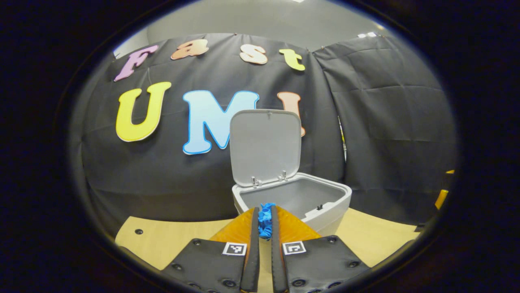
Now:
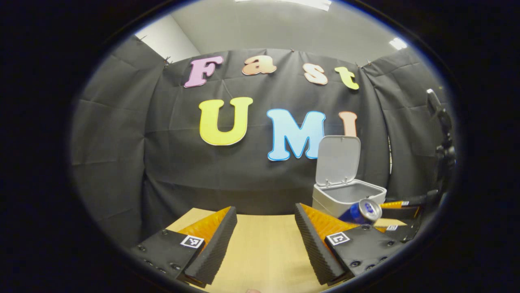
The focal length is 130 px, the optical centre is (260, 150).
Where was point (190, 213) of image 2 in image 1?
[127, 223]
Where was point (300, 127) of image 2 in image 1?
[224, 110]
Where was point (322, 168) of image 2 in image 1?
[239, 160]
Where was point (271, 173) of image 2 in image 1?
[191, 170]
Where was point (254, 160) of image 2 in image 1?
[171, 156]
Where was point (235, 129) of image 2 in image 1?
[148, 120]
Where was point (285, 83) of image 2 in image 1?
[214, 64]
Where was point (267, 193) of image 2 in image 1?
[193, 195]
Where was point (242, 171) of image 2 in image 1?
[159, 171]
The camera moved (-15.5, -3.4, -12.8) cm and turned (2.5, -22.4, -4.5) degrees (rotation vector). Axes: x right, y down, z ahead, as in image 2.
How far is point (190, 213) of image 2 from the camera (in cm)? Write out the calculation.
Match in image 1: (127, 223)
Lens distortion: too large to triangulate
Estimated depth ≈ 63.4 cm
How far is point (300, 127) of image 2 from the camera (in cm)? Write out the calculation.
Match in image 1: (224, 110)
Lens distortion: too large to triangulate
Estimated depth ≈ 71.1 cm
